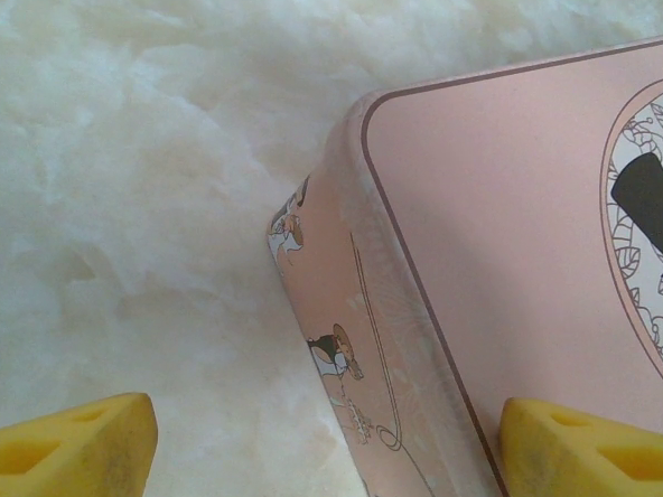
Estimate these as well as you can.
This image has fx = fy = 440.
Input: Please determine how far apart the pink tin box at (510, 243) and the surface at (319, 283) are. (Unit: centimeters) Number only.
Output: 5.8
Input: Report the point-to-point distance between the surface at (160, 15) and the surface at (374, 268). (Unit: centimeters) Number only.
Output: 14.9
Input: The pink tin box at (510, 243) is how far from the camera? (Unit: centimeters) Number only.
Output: 10.9
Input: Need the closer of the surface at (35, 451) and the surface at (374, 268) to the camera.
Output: surface at (35, 451)
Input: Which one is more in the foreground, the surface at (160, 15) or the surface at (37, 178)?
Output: surface at (37, 178)
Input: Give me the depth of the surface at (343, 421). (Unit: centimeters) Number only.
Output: 16.3
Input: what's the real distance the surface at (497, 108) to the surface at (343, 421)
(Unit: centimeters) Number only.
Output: 11.8
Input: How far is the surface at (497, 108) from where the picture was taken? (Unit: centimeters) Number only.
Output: 11.8
